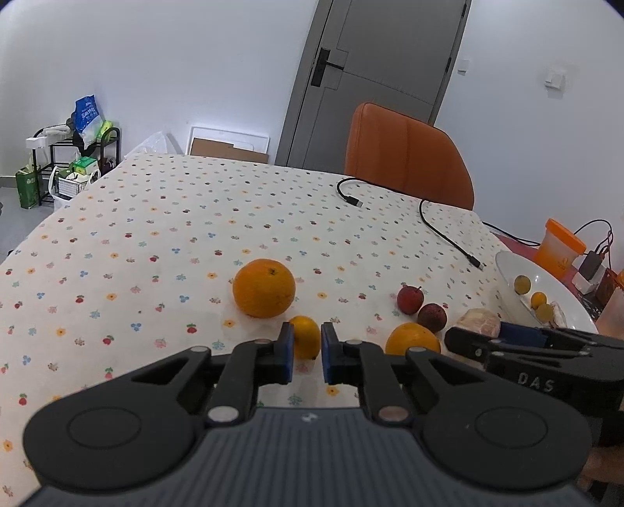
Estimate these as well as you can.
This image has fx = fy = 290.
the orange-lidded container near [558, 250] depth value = 391 mm
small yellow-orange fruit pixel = [305, 336]
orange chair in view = yes
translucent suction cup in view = no
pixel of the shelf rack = [77, 144]
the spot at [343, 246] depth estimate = 311 mm
